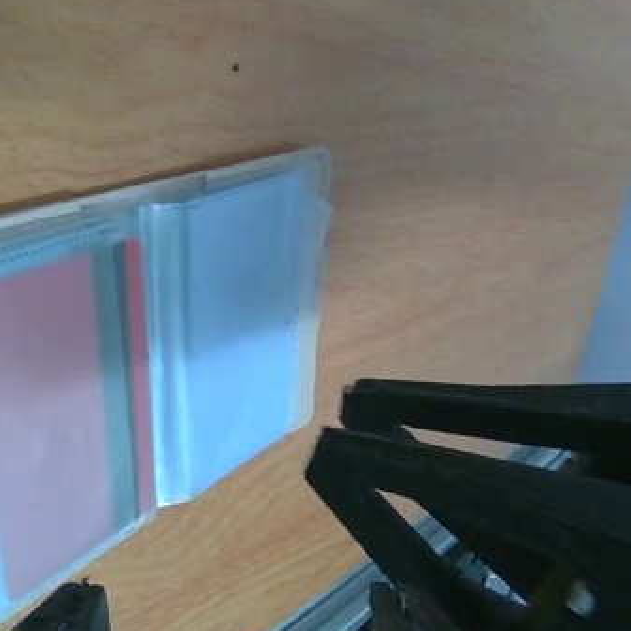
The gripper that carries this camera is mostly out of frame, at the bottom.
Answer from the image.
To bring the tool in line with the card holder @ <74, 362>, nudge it left.
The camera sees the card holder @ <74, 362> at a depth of 0.183m.
